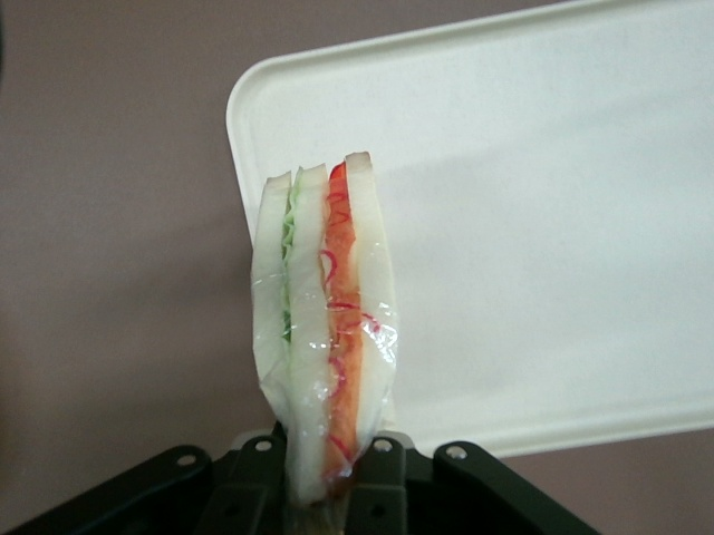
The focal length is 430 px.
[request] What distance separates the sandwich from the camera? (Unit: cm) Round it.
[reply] ~13 cm
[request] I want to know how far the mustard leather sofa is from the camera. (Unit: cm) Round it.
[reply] not in the image
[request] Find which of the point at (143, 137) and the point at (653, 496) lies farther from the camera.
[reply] the point at (653, 496)
